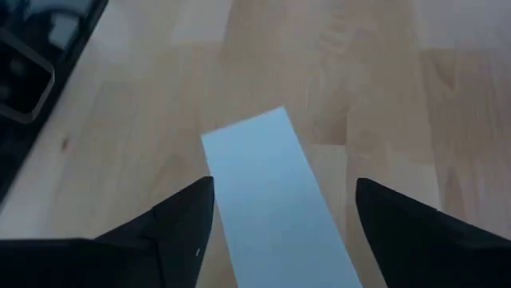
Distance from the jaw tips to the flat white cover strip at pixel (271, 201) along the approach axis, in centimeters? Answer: Roughly 2.0 cm
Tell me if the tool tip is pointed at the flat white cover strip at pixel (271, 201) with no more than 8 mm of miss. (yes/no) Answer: No
